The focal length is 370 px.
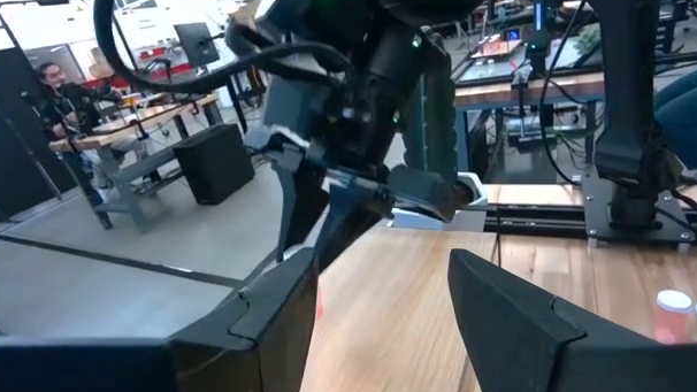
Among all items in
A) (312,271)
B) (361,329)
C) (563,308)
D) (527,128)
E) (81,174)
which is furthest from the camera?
(81,174)

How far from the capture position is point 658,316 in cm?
38.6

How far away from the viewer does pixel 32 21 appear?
3.82 m

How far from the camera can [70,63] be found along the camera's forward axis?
4012 mm

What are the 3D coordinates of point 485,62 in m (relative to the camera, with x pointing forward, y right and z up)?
(1.897, 0.705, 0.683)

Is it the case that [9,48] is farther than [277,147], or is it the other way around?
[9,48]

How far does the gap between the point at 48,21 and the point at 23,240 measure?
225.5 centimetres

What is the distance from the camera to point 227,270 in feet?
7.67

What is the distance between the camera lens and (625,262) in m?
0.51

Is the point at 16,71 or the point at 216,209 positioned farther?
the point at 16,71

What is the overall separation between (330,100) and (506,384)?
228 mm

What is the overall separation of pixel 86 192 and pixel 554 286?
13.100 ft

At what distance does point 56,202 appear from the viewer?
4.30 m

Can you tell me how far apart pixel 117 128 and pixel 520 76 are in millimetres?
3039

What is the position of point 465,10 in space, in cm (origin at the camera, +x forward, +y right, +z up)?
(26.5, 8.4, 13.3)

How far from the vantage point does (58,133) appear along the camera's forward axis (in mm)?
3368

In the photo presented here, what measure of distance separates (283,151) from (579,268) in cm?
46.6

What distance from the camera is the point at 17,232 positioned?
3891mm

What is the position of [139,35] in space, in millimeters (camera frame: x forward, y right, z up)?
(4070, -2257, 1741)

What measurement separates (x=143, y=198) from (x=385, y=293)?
4.00 metres

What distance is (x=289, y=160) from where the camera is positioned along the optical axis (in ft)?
0.92

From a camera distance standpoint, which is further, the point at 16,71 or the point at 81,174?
the point at 16,71

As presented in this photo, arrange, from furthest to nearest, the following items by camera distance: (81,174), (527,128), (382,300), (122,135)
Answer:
(81,174), (122,135), (527,128), (382,300)
